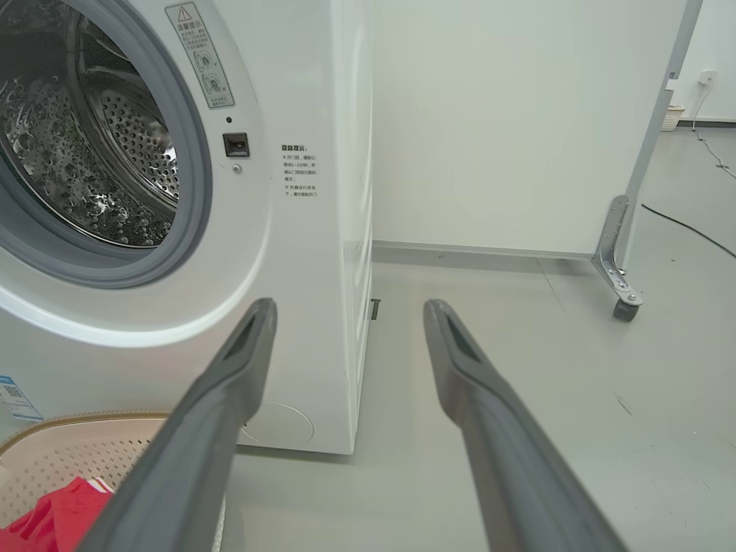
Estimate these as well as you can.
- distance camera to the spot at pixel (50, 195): 47 cm
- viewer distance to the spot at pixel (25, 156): 46 cm
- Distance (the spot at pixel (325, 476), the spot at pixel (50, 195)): 55 cm
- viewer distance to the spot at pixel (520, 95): 77 cm
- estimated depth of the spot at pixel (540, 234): 94 cm
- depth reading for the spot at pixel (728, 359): 76 cm
